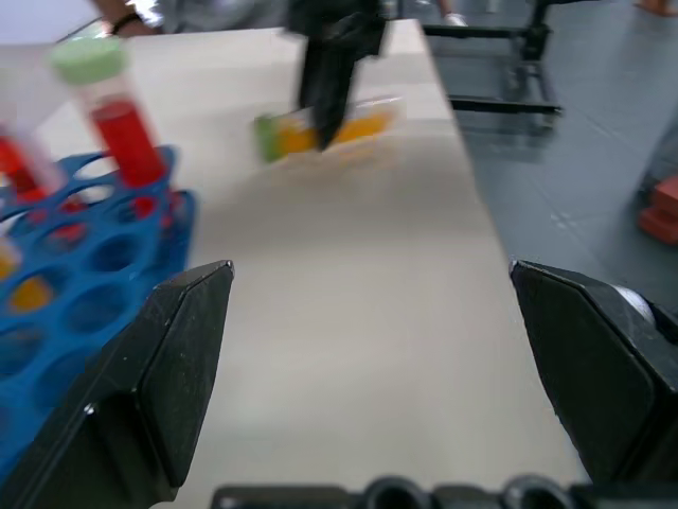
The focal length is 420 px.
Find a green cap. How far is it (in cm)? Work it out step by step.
Position in the image: (83, 60)
Endpoints: (54, 67), (124, 52)
Span in the image = √((124 - 54)² + (67 - 52)²) = 72 px
Actual span ≈ 3.2 cm
Depth = focal length × actual span / span in the image = 420 × 3.2 / 72 = 18.7 cm
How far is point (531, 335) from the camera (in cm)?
9.3
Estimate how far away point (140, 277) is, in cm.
19.4
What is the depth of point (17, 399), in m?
0.152
